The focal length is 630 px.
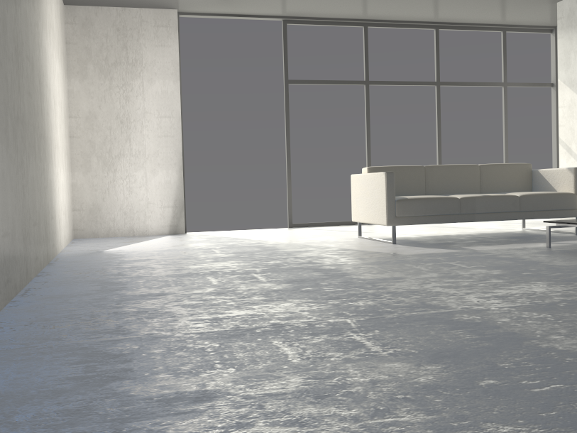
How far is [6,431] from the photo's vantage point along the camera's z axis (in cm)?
129

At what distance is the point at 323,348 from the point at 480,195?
380cm

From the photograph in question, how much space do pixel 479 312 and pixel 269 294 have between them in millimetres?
948

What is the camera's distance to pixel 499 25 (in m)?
8.12

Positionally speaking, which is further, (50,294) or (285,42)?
(285,42)

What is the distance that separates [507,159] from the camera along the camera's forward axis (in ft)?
27.1

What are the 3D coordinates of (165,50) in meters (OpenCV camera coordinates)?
(-1.37, -1.84, 6.92)

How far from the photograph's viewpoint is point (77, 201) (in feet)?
22.1

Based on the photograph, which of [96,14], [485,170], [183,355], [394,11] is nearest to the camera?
[183,355]

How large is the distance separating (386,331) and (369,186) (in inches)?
135

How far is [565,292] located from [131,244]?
4.07 m

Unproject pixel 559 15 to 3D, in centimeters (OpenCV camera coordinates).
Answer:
(307, -228, 717)

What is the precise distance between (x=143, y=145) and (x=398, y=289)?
4.63m

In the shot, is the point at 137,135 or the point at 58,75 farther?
the point at 137,135

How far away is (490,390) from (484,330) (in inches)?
24.6

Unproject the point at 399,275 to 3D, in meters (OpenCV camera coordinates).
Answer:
(0.59, 0.32, 3.37)

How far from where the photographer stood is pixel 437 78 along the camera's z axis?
26.2ft

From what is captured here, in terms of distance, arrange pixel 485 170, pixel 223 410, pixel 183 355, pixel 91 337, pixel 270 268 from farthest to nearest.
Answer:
pixel 485 170 → pixel 270 268 → pixel 91 337 → pixel 183 355 → pixel 223 410

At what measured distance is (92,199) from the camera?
678cm

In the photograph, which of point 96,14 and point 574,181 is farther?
point 96,14

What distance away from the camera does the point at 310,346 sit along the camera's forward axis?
6.35ft

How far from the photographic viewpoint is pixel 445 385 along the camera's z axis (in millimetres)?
1524

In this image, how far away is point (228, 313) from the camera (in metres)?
2.47
